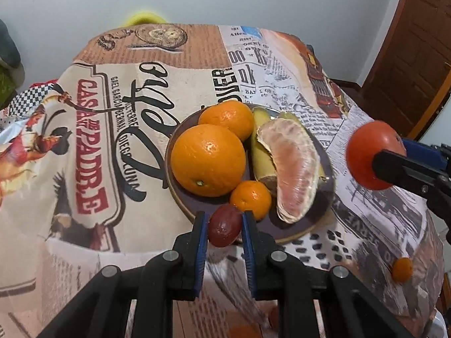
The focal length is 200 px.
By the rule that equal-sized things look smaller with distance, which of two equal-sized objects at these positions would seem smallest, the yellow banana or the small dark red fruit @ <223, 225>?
the yellow banana

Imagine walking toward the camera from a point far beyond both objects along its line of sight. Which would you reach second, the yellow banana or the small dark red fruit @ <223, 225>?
the small dark red fruit

